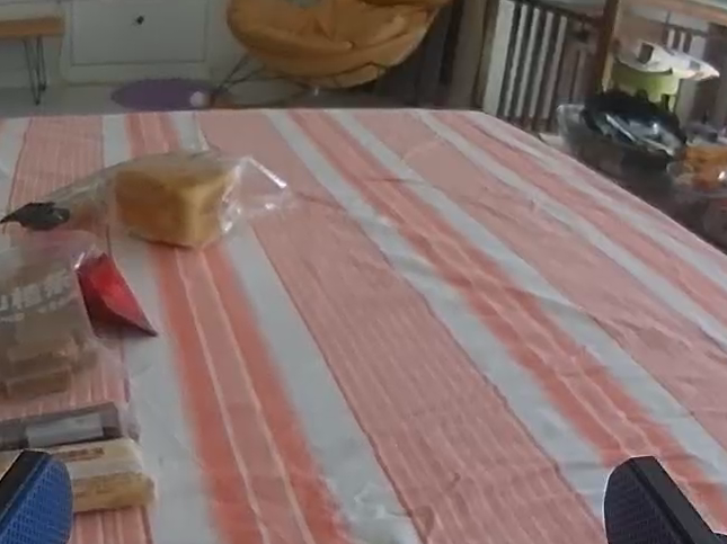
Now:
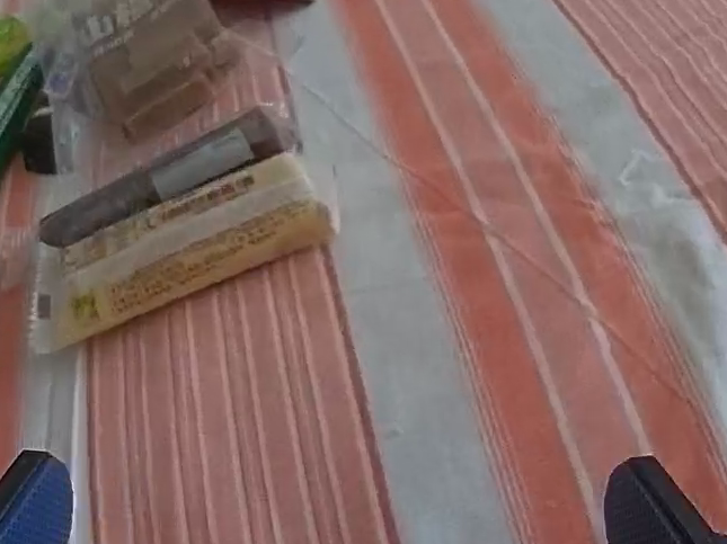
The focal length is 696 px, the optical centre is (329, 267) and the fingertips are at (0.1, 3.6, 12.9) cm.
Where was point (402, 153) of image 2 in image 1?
[205, 460]
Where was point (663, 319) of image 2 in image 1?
out of view
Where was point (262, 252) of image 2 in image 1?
[100, 502]
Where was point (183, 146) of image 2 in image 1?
[50, 414]
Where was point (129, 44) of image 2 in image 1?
[18, 324]
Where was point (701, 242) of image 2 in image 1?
out of view
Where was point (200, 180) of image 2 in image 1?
[62, 441]
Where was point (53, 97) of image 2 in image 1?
out of view
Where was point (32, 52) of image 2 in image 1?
out of view
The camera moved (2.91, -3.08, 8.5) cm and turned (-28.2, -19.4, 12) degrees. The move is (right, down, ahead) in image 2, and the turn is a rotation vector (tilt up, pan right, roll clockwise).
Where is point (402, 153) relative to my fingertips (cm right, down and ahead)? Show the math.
Same point in image 1: (205, 460)
Lens distortion: too large to triangulate
Depth ≈ 21.5 cm
Right of the camera = (x − centre x) × depth ÷ focal length = (402 − 329) × 21.5 ÷ 696 = 2.3 cm
Down from the camera = (y − centre y) × depth ÷ focal length = (153 − 267) × 21.5 ÷ 696 = -3.5 cm
Offset = (right, down, depth) − fingertips = (2.3, -3.5, 21.5) − (0.1, 3.6, 12.9) = (2.2, -7.1, 8.6) cm
Between the fingers? no
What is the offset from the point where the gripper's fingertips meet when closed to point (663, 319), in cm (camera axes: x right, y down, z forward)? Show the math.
Same point in image 1: out of view, so can't triangulate
Depth ≈ 16.0 cm
Right of the camera ≈ 8.4 cm
Down from the camera ≈ 1.3 cm
Offset = (right, down, depth) − fingertips = (8.4, 1.3, 16.0) − (0.1, 3.6, 12.9) = (8.3, -2.3, 3.1) cm
Between the fingers? no
